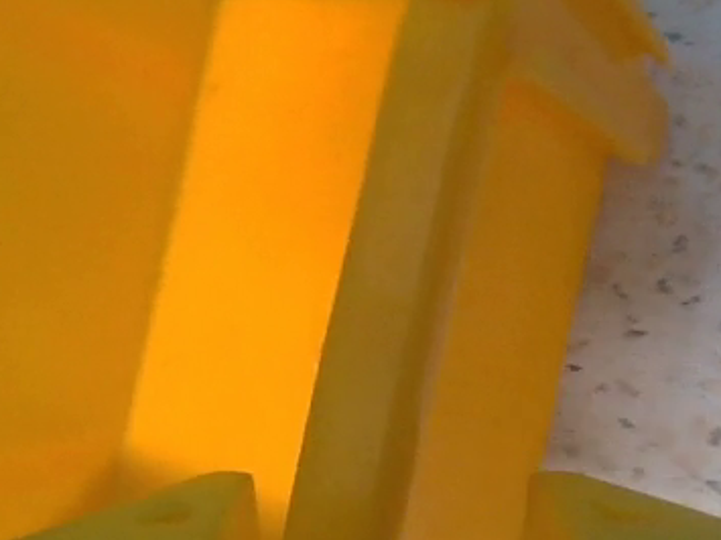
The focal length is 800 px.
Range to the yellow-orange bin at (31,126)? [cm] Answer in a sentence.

The distance from the camera to the yellow-orange bin at (31,126) is 15.9 cm.

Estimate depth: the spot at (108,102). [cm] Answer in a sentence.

Relative to the camera, the spot at (108,102) sits at a depth of 17.0 cm.

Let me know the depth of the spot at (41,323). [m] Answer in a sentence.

The camera is separated from the spot at (41,323) by 0.170 m.

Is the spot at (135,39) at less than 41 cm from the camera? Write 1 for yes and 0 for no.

1

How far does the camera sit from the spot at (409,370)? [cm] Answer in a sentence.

The spot at (409,370) appears at a camera distance of 7.0 cm.

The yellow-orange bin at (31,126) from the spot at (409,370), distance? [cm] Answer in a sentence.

In the real scene, the yellow-orange bin at (31,126) and the spot at (409,370) are separated by 11.9 cm, point to point.

